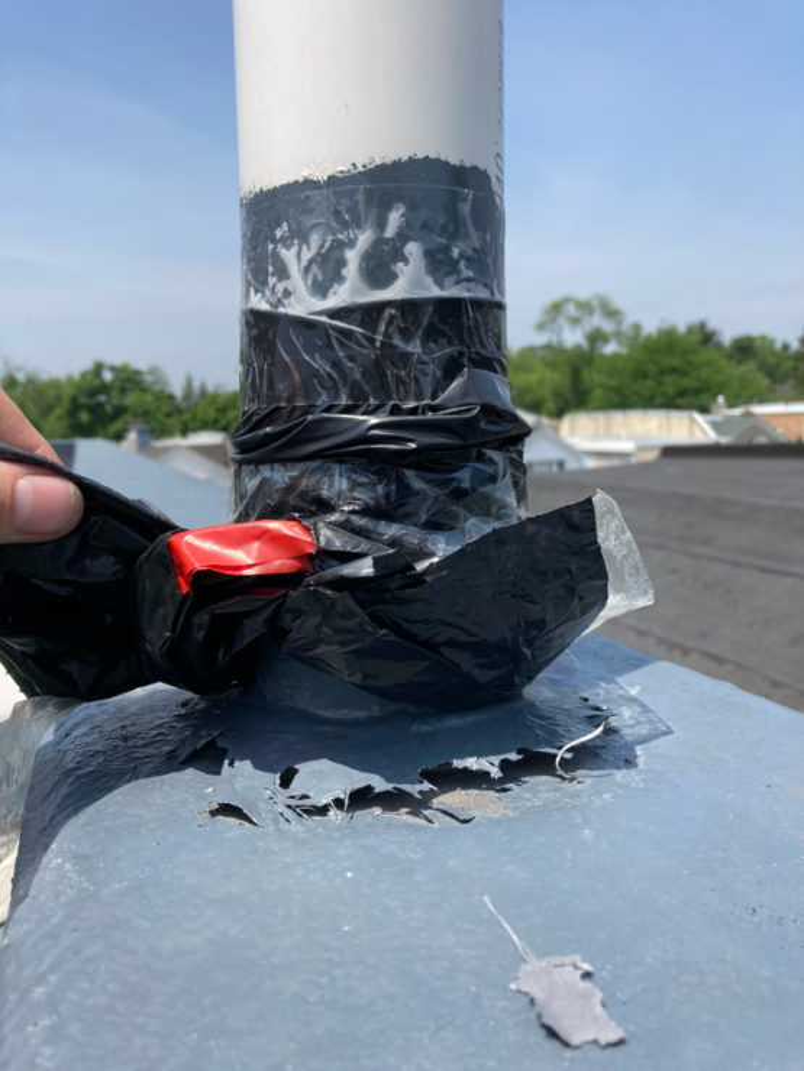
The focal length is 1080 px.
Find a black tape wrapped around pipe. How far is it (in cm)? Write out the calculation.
Pixel: (378, 352)
Opposite edges: (370, 167), (387, 537)
Span in the image = sqrt((387 - 370)^2 + (537 - 167)^2) = 370 px
Actual span ≈ 14.4 cm
Distance from the camera = focal length * actual span / span in the image = 1080 * 14.4 / 370 = 42.0 cm
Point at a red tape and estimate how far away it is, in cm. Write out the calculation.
Pixel: (241, 550)
Opposite edges: (170, 555), (315, 544)
Span in the image = sqrt((315 - 170)^2 + (555 - 544)^2) = 145 px
Actual span ≈ 5.3 cm
Distance from the camera = focal length * actual span / span in the image = 1080 * 5.3 / 145 = 39.5 cm
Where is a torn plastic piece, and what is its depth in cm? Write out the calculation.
Pixel: (562, 995)
Opposite edges: (483, 898), (607, 1044)
Span in the image = sqrt((607 - 483)^2 + (1044 - 898)^2) = 192 px
Actual span ≈ 5.9 cm
Distance from the camera = focal length * actual span / span in the image = 1080 * 5.9 / 192 = 33.2 cm
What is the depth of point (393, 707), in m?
0.418
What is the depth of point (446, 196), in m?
0.419
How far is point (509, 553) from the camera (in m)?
0.394
